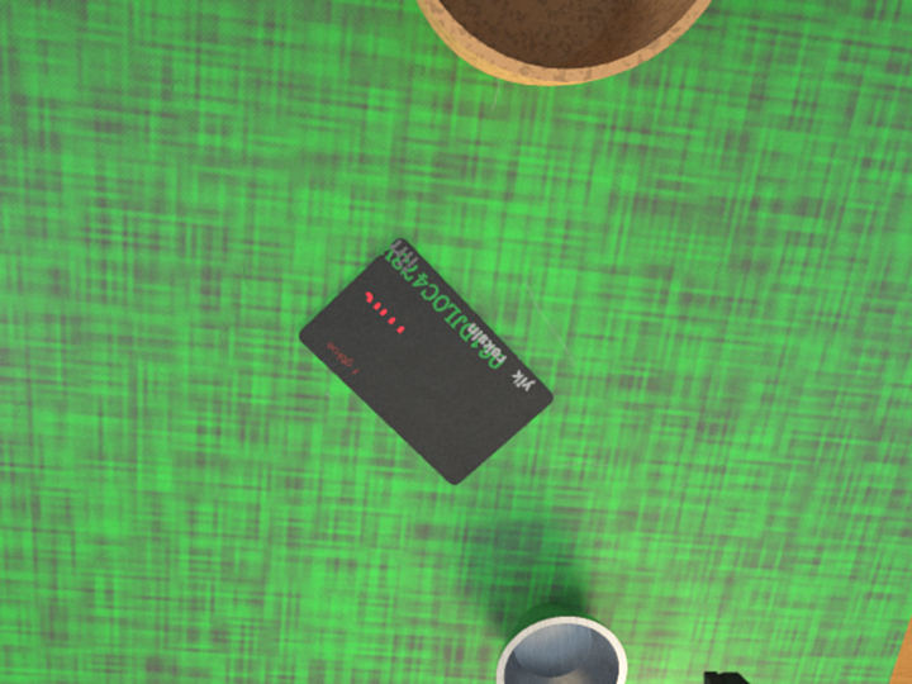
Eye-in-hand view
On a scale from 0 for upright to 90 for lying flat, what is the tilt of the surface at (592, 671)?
Approximately 24 deg.

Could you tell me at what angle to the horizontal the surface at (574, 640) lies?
Approximately 0 deg.

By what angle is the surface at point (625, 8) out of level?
Approximately 80 deg.

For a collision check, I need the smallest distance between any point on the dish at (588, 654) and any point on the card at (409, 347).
Approximately 6 cm.

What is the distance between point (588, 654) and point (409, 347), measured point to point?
Approximately 15 cm.

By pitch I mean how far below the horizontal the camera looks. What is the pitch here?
Approximately 74 deg.

